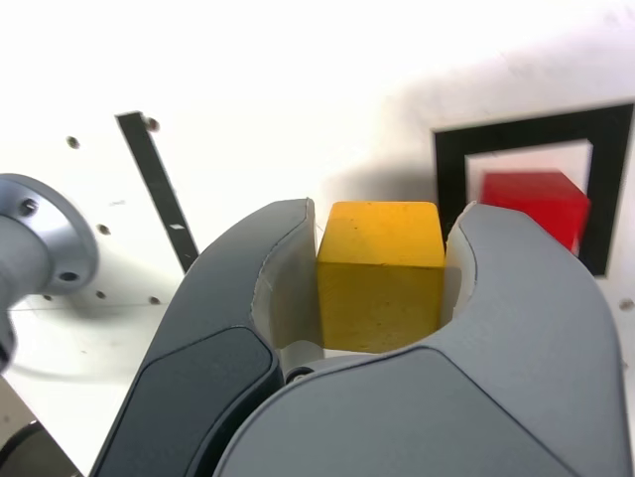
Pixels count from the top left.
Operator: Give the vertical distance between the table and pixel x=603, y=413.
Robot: 0.184 m.
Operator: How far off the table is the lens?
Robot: 0.223 m.
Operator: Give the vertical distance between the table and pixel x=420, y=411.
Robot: 0.186 m.
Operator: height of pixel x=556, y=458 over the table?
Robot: 0.191 m.
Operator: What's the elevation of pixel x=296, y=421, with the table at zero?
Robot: 0.190 m.
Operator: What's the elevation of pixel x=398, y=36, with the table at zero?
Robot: 0.000 m.
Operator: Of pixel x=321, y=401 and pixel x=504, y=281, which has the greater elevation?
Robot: Pixel x=321, y=401.
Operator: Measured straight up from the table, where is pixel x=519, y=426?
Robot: 0.187 m.
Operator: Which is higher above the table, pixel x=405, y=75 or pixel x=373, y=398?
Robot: Pixel x=373, y=398.
